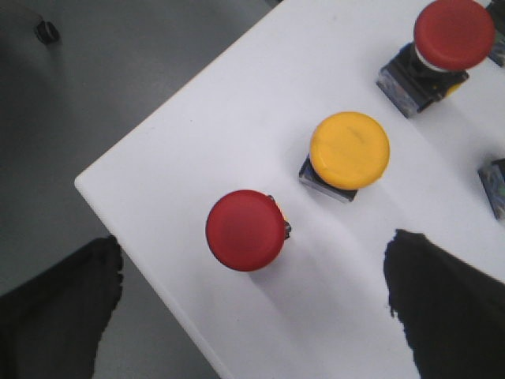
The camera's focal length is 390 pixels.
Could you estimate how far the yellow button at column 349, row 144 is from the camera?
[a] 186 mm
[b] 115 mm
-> a
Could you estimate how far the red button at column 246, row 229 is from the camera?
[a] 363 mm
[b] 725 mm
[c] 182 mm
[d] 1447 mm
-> c
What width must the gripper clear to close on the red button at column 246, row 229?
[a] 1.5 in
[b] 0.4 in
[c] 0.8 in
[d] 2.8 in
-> a
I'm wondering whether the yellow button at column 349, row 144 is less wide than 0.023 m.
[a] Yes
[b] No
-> b
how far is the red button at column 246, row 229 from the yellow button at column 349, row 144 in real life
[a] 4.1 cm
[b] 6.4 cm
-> b
